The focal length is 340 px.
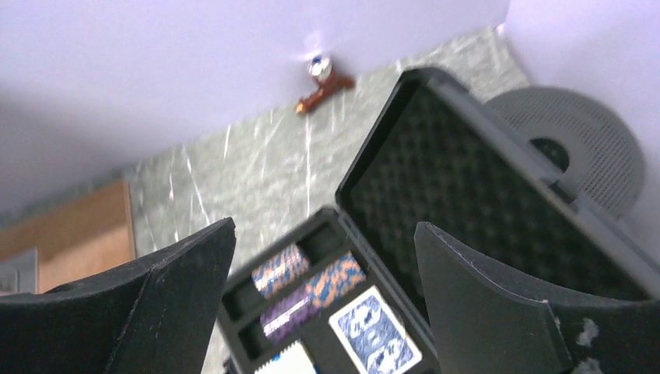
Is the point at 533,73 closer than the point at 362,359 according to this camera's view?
No

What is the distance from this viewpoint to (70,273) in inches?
21.38

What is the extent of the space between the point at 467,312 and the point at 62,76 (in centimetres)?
54.1

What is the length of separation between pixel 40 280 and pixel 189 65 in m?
0.436

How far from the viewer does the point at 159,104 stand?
51.4 cm

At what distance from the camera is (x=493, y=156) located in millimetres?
278

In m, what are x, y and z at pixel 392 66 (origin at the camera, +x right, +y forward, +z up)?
(0.096, 0.572, 0.201)

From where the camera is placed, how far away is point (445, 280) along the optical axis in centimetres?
10.7

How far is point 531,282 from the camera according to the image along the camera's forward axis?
8.1cm

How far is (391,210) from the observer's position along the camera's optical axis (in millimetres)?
401

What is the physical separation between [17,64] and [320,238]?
422 mm

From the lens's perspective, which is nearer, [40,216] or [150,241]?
[150,241]

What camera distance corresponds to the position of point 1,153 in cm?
51.3

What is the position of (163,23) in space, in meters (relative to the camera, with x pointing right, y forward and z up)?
(-0.208, 0.404, 0.195)

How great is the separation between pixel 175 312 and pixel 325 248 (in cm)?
36.2

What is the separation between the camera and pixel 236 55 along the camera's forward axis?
475mm

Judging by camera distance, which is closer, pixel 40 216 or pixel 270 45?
pixel 270 45
